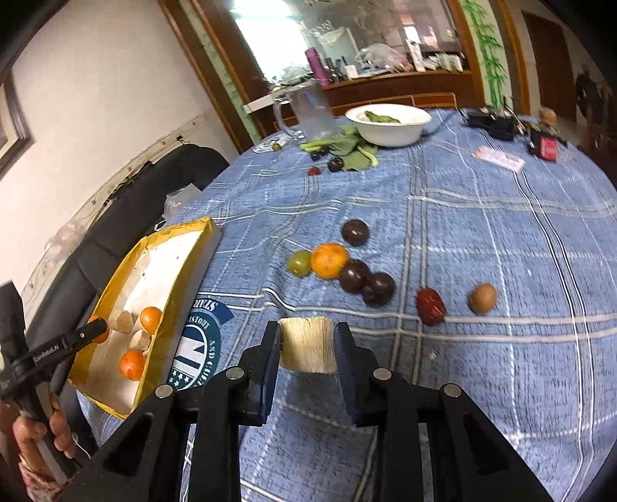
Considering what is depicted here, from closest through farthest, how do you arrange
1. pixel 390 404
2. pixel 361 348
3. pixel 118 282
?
1. pixel 390 404
2. pixel 361 348
3. pixel 118 282

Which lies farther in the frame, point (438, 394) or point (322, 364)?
point (322, 364)

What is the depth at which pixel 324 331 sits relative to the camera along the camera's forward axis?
115mm

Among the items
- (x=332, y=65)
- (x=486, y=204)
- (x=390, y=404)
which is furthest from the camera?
(x=332, y=65)

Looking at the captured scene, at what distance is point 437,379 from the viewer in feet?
0.389

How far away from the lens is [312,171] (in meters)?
0.361

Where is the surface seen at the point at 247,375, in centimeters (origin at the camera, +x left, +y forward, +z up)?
(2.1, 7.8, -4.0)

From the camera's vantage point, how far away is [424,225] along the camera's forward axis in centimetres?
21.0

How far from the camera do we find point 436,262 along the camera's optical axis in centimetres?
18.0

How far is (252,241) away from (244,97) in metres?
1.291

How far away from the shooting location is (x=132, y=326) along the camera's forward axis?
0.270 meters

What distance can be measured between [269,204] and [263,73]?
4.589 ft

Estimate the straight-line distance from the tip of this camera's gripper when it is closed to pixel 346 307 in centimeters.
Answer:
6.3

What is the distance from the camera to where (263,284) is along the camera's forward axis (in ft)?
0.775

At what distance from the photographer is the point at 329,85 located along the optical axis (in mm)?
897

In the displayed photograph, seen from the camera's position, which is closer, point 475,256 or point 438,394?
point 438,394

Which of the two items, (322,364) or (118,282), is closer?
(322,364)

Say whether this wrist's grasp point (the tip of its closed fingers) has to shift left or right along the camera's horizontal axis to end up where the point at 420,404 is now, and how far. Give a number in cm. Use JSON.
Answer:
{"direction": "right", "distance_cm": 3.8}

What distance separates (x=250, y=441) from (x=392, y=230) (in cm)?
22.3

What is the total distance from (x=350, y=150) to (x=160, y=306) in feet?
1.301

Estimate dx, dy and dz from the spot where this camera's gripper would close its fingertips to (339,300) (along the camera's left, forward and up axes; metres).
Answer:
(-0.028, 0.062, 0.009)

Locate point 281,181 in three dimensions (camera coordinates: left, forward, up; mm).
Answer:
(38, 373, 140)

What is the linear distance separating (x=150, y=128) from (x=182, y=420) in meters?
1.664

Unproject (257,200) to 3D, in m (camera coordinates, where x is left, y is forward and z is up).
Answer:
(0.078, 0.374, 0.109)

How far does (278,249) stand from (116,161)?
1.400 m

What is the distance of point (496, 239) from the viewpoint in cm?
16.7

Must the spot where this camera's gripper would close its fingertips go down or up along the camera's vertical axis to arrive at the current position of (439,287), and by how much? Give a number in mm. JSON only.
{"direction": "up", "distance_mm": 20}
